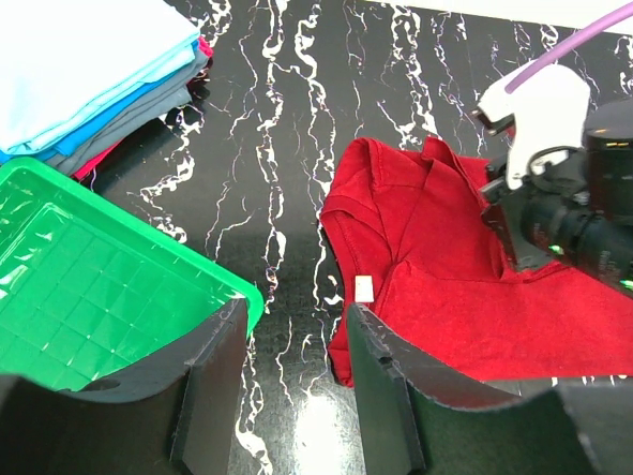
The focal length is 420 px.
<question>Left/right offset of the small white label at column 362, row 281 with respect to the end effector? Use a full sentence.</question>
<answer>To line the gripper up with the small white label at column 362, row 281, it needs to move 6.1 cm right.</answer>
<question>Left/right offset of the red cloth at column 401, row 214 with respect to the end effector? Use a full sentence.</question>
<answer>To line the gripper up with the red cloth at column 401, row 214, it needs to move 10.7 cm right.</answer>
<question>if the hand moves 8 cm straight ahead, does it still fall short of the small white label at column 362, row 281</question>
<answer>Yes</answer>
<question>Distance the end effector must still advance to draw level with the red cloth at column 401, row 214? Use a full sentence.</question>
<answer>The approach depth from the fingertips to the red cloth at column 401, row 214 is about 24.8 cm.</answer>
